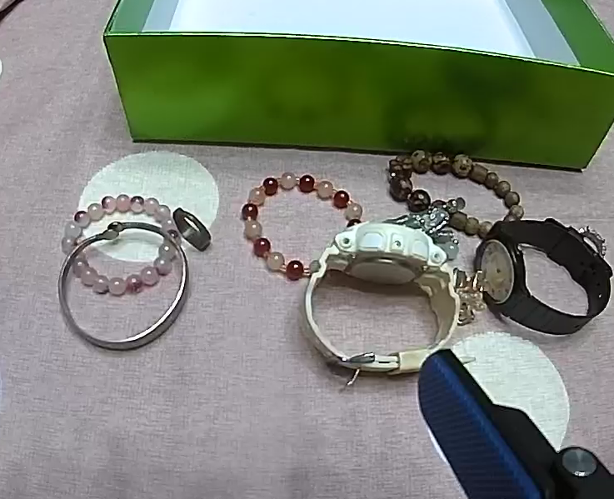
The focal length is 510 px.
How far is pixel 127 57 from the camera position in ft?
0.714

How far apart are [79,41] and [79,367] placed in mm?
239

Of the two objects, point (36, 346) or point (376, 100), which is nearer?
point (36, 346)

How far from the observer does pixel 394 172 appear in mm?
263

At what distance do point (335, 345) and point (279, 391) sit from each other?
3.1cm

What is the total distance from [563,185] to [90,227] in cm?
26.6

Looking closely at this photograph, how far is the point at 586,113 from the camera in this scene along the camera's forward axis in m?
0.242

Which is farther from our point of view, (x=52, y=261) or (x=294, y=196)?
(x=294, y=196)

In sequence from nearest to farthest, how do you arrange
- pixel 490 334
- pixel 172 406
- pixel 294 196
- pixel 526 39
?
pixel 172 406
pixel 490 334
pixel 294 196
pixel 526 39

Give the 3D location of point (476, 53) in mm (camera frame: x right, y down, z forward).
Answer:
(81, -86, 214)

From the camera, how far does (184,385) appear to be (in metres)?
0.202

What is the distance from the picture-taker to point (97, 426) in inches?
7.38

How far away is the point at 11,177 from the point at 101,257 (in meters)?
0.082

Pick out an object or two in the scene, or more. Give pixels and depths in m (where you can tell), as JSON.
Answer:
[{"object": "empty green box", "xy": [365, 96], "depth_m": 0.239}, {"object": "red-and-pink bead bracelet", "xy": [302, 217]}, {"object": "dark ring", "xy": [192, 229]}, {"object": "black watch", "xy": [552, 275], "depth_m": 0.245}, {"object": "silver bangle", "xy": [123, 300]}, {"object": "cream watch", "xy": [377, 300], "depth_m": 0.230}]

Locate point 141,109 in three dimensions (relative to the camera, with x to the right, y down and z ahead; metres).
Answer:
(-0.084, -0.072, 0.247)

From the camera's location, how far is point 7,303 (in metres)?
0.210

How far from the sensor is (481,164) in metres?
0.279

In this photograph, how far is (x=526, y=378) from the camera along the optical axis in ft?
0.703
